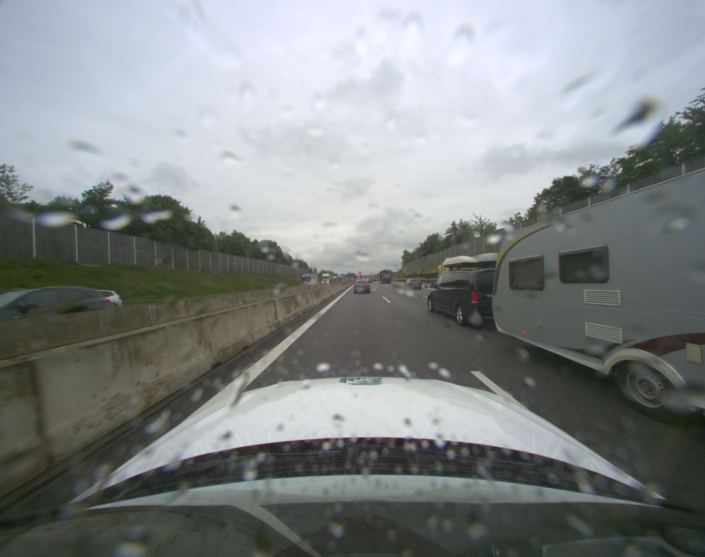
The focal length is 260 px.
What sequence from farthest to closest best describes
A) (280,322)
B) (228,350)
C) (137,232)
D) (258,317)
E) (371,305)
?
(137,232), (371,305), (280,322), (258,317), (228,350)

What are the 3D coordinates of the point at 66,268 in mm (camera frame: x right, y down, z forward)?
(-31697, -877, 28740)

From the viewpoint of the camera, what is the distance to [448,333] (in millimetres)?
7226

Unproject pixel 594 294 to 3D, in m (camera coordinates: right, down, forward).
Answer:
(3.06, 0.22, 3.40)

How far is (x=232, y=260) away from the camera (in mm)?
69933

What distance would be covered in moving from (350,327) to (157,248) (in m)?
49.5

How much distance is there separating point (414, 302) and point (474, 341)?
993cm

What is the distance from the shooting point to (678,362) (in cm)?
249

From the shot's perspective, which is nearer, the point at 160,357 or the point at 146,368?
the point at 146,368

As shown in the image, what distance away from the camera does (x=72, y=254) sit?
31.2 metres

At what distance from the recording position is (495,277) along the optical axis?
6485mm

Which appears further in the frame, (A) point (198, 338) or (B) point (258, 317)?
(B) point (258, 317)

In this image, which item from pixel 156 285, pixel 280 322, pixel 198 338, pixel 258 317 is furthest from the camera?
pixel 156 285

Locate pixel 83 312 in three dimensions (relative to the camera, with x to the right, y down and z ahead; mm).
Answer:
(-6728, 860, 6487)

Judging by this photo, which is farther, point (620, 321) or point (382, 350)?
point (382, 350)

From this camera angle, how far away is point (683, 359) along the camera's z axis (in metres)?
2.48

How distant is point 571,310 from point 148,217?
183ft

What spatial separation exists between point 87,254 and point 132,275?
16.3 feet

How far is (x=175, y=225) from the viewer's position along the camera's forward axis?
4739 cm

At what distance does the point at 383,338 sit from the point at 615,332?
4.36m

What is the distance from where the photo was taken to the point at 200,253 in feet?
185

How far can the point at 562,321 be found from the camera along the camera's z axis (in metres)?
3.92

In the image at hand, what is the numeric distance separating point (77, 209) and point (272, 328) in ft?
161
